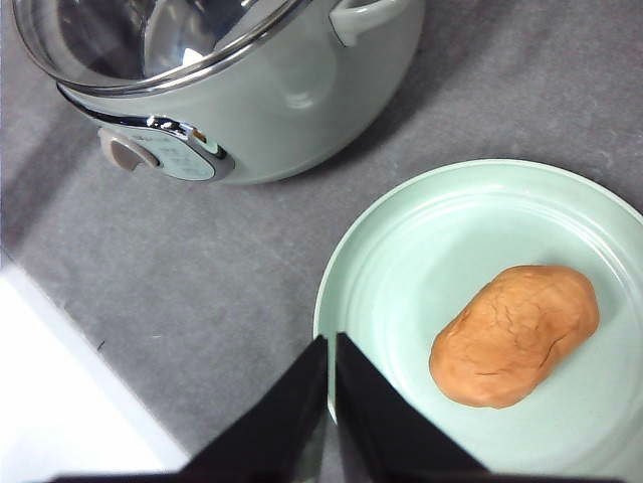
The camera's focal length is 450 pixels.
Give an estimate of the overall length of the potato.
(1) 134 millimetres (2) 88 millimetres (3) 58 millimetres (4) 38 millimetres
(2)

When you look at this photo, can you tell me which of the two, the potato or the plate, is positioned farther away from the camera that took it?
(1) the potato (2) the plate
(2)

